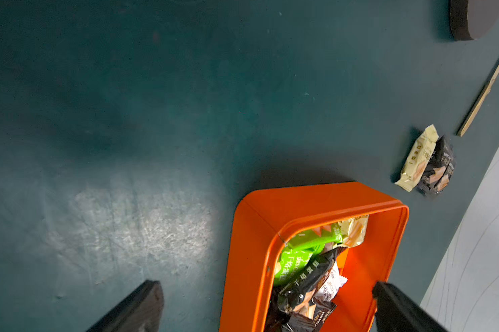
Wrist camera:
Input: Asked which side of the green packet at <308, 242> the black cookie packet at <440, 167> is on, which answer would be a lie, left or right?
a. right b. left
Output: b.
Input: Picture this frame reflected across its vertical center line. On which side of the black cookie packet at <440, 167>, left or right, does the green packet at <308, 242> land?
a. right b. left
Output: a.
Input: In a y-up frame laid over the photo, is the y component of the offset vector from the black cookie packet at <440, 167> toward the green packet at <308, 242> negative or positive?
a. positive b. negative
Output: b.
